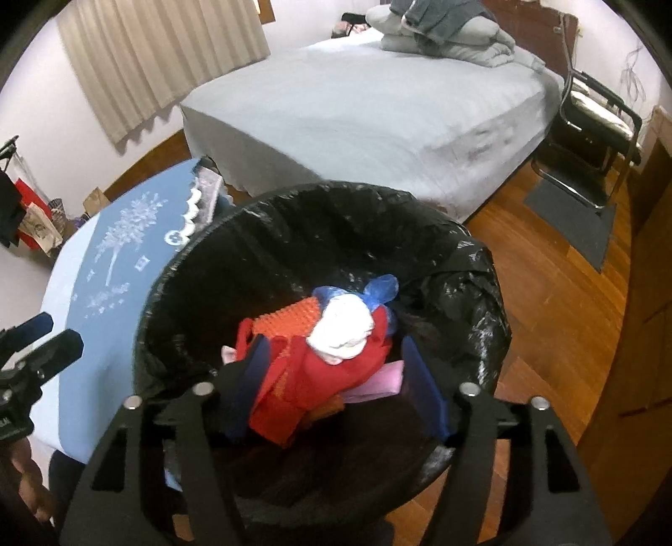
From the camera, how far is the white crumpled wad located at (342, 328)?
254 millimeters

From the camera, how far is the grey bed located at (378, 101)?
519 millimeters

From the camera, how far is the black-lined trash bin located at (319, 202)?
287 millimeters

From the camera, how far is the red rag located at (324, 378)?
247 millimeters

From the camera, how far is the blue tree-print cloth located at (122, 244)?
337 millimeters

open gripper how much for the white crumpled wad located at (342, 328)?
54 millimeters

